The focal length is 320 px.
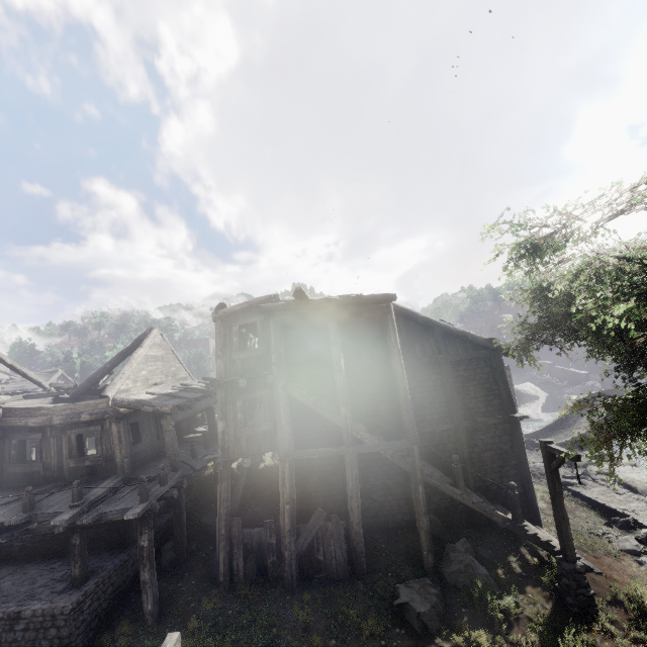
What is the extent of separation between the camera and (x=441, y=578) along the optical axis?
10773mm

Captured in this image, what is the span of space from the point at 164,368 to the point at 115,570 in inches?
363

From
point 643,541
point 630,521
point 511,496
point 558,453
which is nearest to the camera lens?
point 558,453

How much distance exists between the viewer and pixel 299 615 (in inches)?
379

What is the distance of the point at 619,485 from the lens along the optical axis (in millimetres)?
18156

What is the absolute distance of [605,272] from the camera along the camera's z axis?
6.01m

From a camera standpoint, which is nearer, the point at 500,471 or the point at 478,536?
the point at 478,536

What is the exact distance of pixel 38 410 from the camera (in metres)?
12.9

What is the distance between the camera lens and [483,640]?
8.59 meters

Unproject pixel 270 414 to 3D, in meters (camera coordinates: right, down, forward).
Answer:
(-1.98, 3.41, 12.06)

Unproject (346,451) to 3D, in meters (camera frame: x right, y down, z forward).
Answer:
(0.82, 4.60, 11.64)

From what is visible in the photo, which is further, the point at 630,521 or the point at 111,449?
the point at 630,521

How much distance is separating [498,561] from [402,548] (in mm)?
3292

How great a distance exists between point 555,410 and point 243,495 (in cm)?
4825

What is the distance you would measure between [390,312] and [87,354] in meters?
60.1

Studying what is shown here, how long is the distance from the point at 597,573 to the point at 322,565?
9447 mm

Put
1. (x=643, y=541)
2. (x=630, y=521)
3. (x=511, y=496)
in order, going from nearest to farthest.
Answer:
1. (x=511, y=496)
2. (x=643, y=541)
3. (x=630, y=521)

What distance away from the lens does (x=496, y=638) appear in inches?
345

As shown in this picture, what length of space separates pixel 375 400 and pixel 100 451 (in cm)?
1121

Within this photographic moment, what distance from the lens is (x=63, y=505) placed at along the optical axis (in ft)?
34.8

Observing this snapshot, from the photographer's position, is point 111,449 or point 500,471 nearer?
point 111,449

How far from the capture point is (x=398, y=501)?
532 inches

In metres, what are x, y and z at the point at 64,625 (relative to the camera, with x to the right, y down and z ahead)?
(-7.20, 8.37, 8.98)
